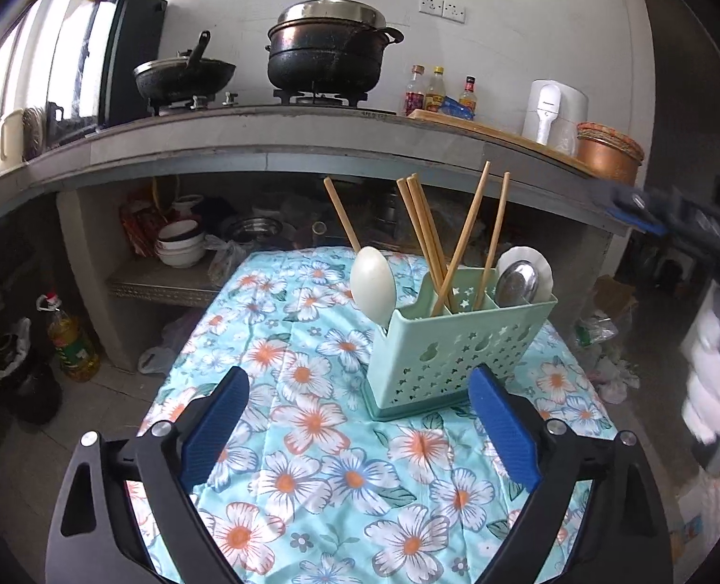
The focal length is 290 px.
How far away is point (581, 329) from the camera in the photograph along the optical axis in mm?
788

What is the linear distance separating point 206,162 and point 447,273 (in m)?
0.48

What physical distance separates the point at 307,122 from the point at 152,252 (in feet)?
2.28

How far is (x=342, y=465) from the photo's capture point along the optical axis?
8.92 inches

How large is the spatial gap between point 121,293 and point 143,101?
0.56 meters

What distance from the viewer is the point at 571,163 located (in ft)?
1.39

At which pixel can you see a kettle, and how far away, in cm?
[551,111], 62.0 cm

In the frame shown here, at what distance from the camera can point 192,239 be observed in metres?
0.69

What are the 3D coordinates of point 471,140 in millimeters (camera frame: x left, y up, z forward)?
(-193, 262, 428)

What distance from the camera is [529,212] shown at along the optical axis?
2.733ft

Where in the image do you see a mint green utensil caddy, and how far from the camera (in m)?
(457, 349), 0.245 m

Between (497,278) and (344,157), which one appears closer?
(497,278)

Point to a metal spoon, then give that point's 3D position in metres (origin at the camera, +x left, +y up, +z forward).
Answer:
(516, 283), at (-0.153, 0.008, 0.256)

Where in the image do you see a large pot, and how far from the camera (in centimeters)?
(329, 47), 43.5 centimeters

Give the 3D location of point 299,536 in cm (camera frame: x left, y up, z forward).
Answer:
(4.7, -18.9, 16.1)

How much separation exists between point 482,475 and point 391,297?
0.663ft

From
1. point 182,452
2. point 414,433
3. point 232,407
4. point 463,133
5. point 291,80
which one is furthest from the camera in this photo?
point 291,80

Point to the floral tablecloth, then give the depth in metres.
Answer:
[339,462], 0.228 metres

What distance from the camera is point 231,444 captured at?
21.8 cm

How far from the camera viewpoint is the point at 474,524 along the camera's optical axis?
18.0 centimetres

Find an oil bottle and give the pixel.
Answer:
[72,340]

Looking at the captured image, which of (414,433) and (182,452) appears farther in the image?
(414,433)

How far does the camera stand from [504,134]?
1.380ft
